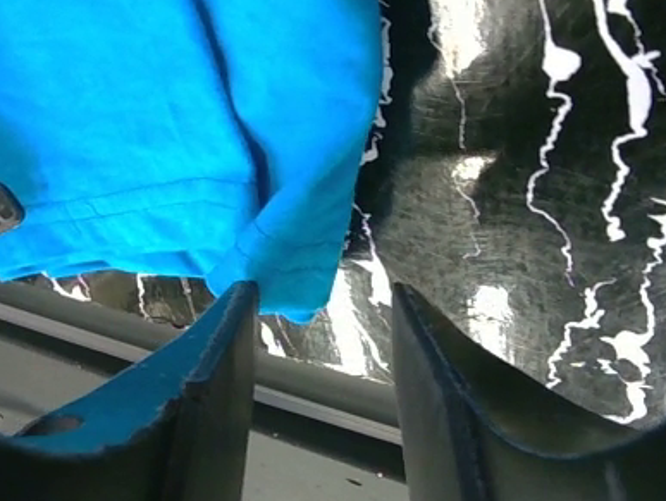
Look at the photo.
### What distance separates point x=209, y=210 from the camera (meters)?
0.185

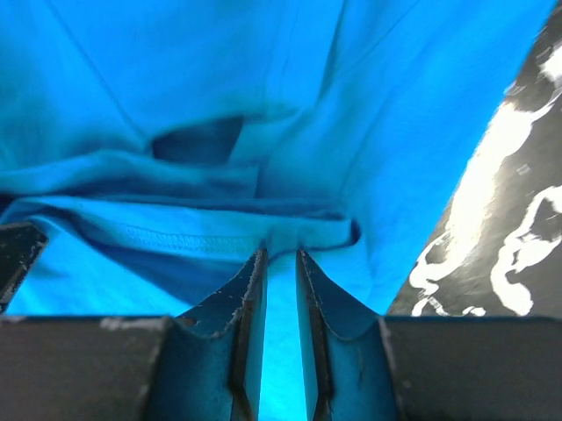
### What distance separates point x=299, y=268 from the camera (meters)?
0.128

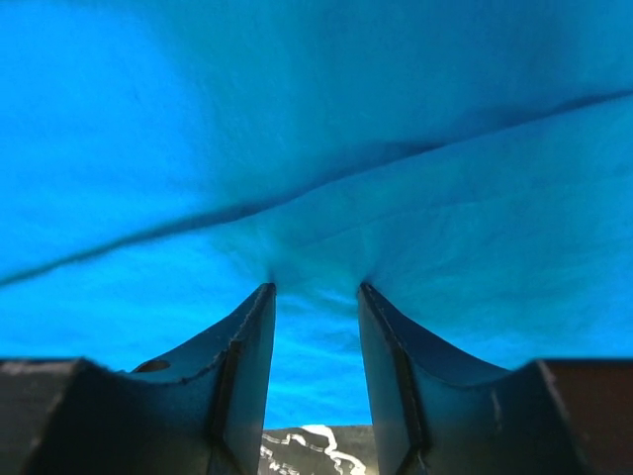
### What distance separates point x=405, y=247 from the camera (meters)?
0.130

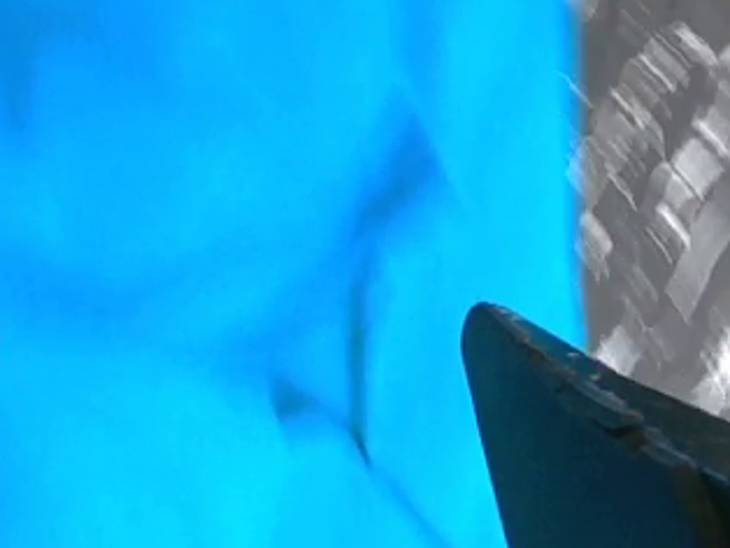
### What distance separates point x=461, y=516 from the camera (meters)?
0.401

